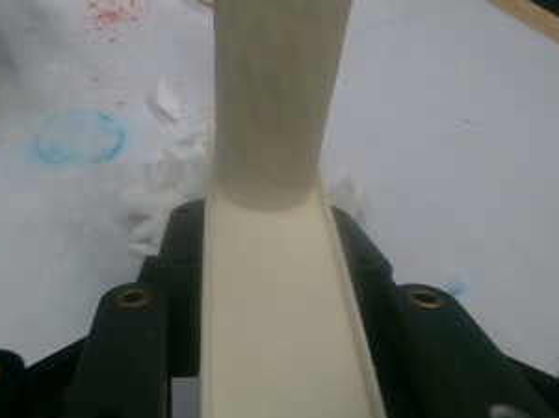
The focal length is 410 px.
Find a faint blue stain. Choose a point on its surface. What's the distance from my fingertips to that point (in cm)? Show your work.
Where the fingertips would meet: at (255, 246), depth ~ 11.2 cm
Faint blue stain: at (80, 136), depth ~ 22.7 cm
Ahead = object depth - fingertip depth = 22.7 - 11.2 = 11.5 cm
Right of the fingertips ~ -8.9 cm
Down from the fingertips ~ -5.5 cm
Total distance = sqrt(ahead**2 + right**2 + down**2) = sqrt(11.5**2 + (-8.9)**2 + (-5.5)**2) = 15.5 cm
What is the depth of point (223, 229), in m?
0.088
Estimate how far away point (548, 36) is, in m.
0.382
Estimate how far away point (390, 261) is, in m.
0.197
